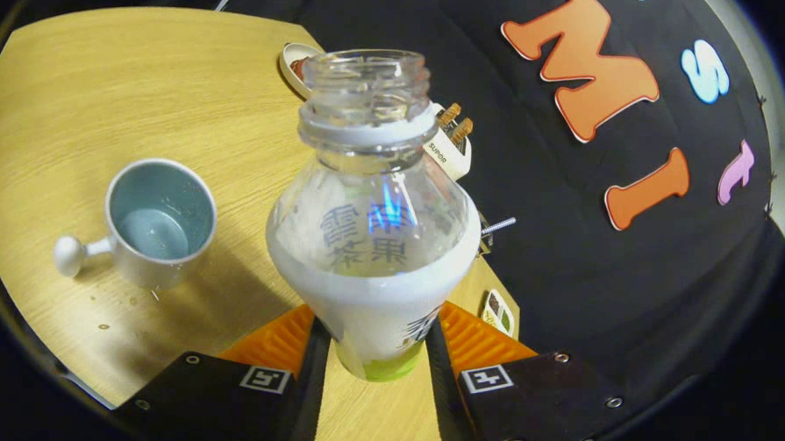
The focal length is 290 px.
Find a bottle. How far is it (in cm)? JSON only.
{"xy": [374, 224], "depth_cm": 6.9}
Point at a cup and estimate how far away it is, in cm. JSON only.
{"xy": [159, 204], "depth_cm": 17.6}
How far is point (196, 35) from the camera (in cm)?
35.0
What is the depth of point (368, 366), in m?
0.117
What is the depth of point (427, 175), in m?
0.076
